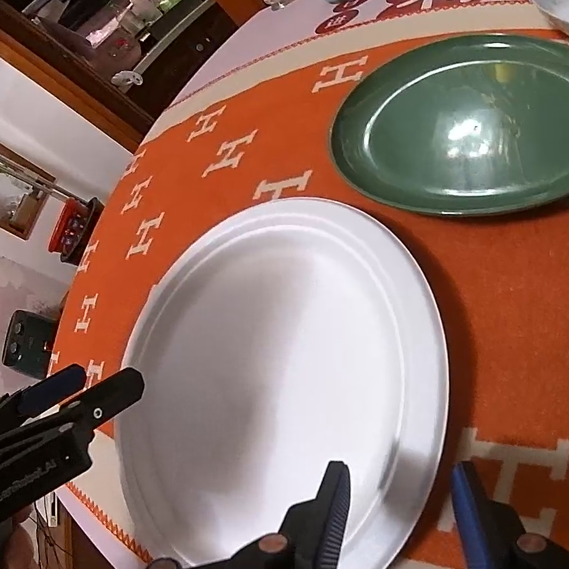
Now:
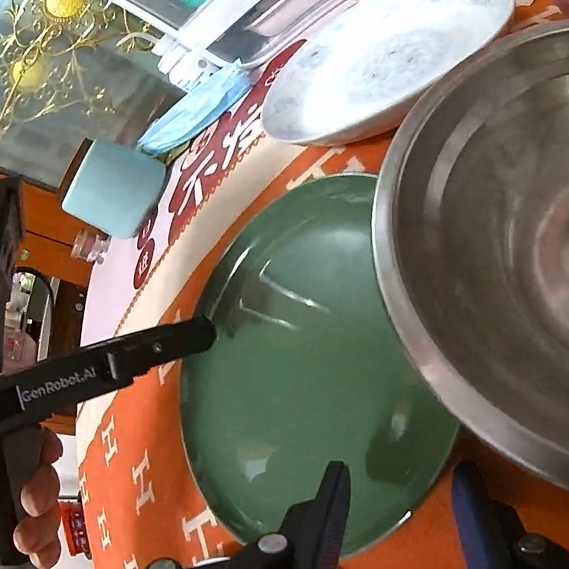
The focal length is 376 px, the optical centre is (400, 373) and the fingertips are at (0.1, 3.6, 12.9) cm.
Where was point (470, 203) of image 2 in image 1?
out of view
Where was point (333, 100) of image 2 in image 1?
out of view
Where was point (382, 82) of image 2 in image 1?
out of view
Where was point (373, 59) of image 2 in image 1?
out of view
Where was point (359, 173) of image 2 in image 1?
out of view
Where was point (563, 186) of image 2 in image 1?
out of view
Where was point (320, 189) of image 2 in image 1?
[551, 49]
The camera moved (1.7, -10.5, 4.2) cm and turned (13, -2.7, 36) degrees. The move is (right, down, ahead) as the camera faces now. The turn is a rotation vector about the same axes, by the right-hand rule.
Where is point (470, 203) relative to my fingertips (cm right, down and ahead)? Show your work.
In image 1: out of view, so can't triangulate
Depth by eye ≈ 11.1 cm
Right of the camera ≈ 2.3 cm
Down from the camera ≈ -5.5 cm
Offset = (right, down, depth) - fingertips = (2.3, -5.5, 11.1) - (0.1, 3.6, 12.9) = (2.2, -9.1, -1.8) cm
Would closing now pinch that exact spot? no
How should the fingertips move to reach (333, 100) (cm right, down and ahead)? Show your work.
In image 1: out of view, so can't triangulate
Depth by eye ≈ 20.0 cm
Right of the camera ≈ -4.4 cm
Down from the camera ≈ -18.2 cm
Offset = (right, down, depth) - fingertips = (-4.4, -18.2, 20.0) - (0.1, 3.6, 12.9) = (-4.5, -21.8, 7.1) cm
Would closing now pinch that exact spot? no
